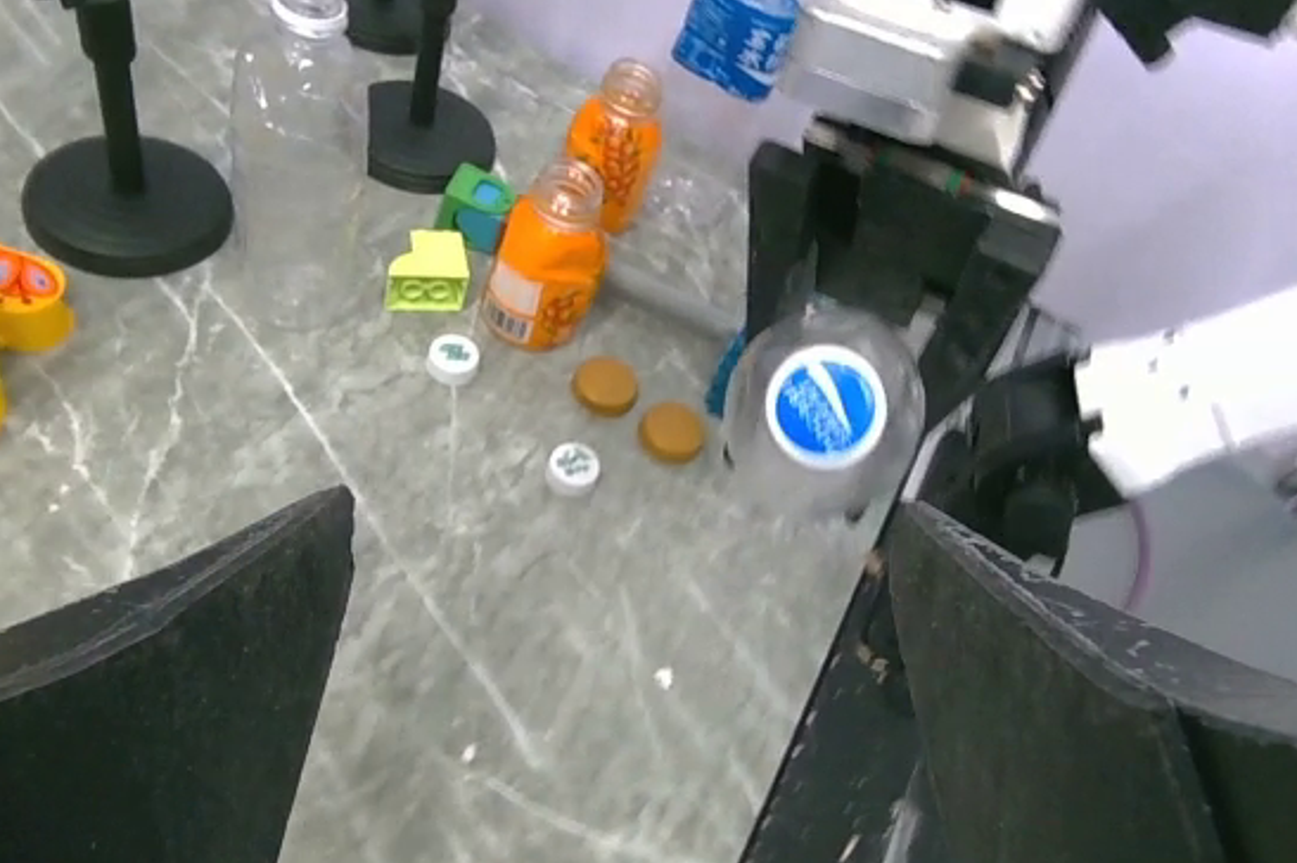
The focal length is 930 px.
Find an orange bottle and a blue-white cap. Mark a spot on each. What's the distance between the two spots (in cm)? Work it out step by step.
Orange bottle: at (548, 266), depth ≈ 53.0 cm
Blue-white cap: at (828, 397), depth ≈ 22.5 cm
Difference across the image ≈ 13.0 cm
Depth difference = 53.0 − 22.5 = 30.5 cm
Total distance = √(difference across the image² + depth difference²) = √(13.0² + 30.5²) = 33.2 cm
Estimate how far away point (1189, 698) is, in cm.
7.3
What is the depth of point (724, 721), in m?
0.474
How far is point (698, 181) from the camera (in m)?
0.743
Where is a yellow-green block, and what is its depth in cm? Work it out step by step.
Position in the image: (432, 273)
Edges: (427, 231), (427, 311)
Apparent span = 311 − 231 = 80 px
Real span ≈ 4.9 cm
Depth = focal length × real span ÷ apparent span = 930 × 4.9 ÷ 80 = 57.0 cm
